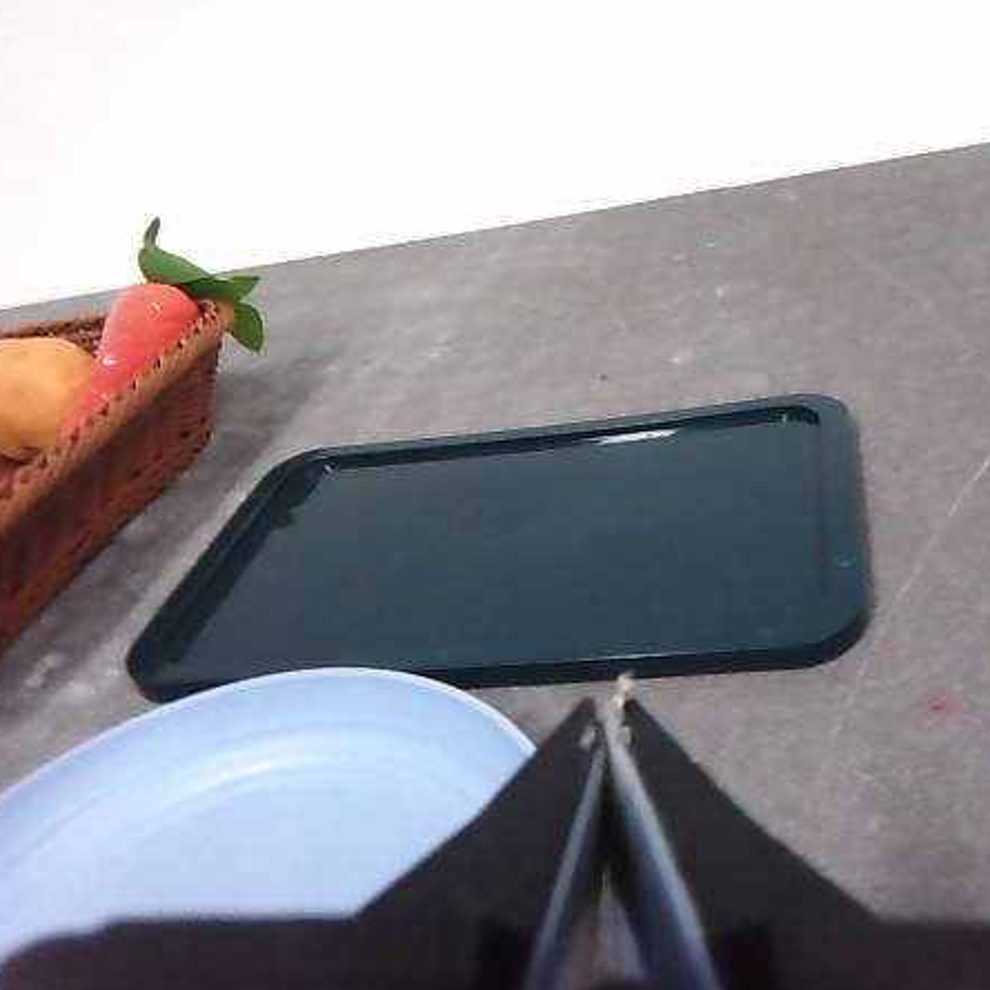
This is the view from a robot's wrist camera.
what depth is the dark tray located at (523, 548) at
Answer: About 0.384 m
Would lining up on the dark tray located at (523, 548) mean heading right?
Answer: No
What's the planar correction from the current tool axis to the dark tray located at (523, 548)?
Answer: 0.032 m left / 0.073 m down
